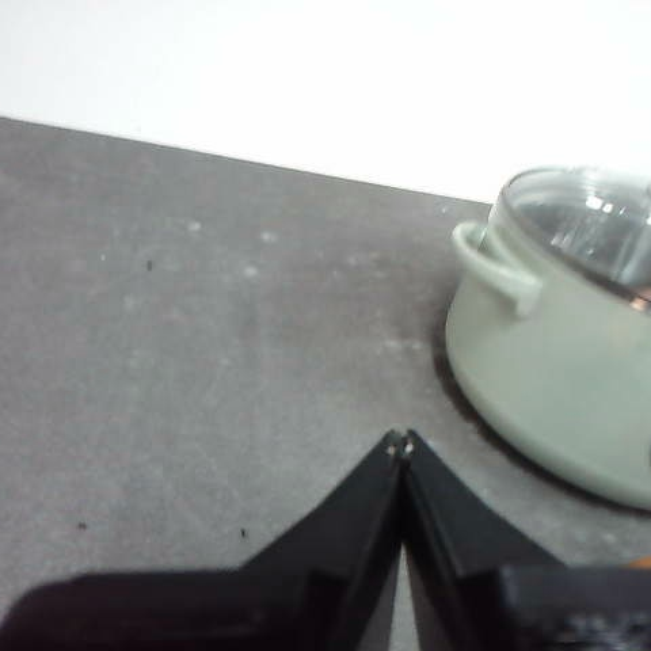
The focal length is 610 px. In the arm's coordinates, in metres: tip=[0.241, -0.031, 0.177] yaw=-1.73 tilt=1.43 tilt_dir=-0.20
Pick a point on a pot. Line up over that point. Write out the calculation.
Pot: at (594, 381)
Spot straight below the gripper: below the image
Error right in the image ≈ 0.127 m
Error up in the image ≈ 0.174 m
Image right, in the arm's axes = (cos(yaw), sin(yaw)) = (cos(-1.73), sin(-1.73)) = (-0.159, -0.987)
Image up, in the arm's axes = (-sin(yaw), cos(yaw)) = (0.987, -0.159)
Move = error right · image right + error up · image up = 0.127 · (-0.159, -0.987) + 0.174 · (0.987, -0.159) = (0.152, -0.153) m
Goal = tip + move = (0.241, -0.031) + (0.152, -0.153) = (0.393, -0.184) m
Distance to move = √(0.152² + (-0.153)²) = 0.216 m
Already lined up (within 0.02 m)? 0.216 ≥ 0.02, so no
